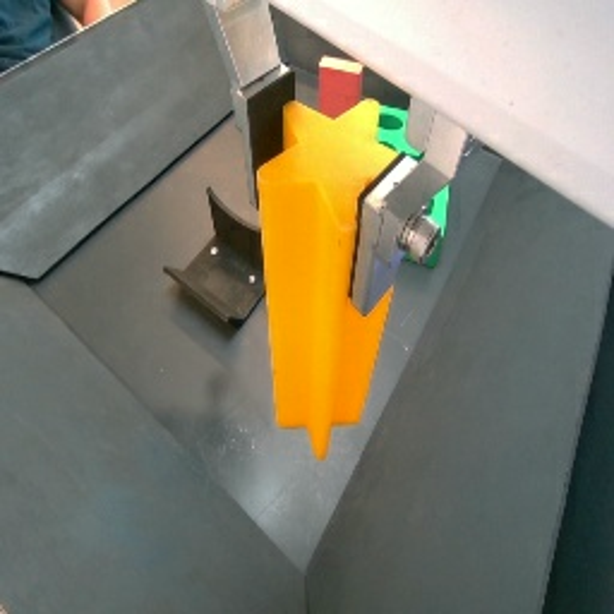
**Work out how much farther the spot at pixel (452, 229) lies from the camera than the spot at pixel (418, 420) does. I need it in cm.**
Estimated 20.9 cm.

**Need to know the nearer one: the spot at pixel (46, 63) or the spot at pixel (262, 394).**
Should be the spot at pixel (262, 394).

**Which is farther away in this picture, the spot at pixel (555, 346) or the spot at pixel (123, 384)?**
It's the spot at pixel (123, 384).

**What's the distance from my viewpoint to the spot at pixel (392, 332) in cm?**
50.8 cm or so.

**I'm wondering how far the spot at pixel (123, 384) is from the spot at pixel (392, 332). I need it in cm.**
Around 35.1 cm, point to point.

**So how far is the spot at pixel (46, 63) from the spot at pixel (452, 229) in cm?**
I get 67.4 cm.

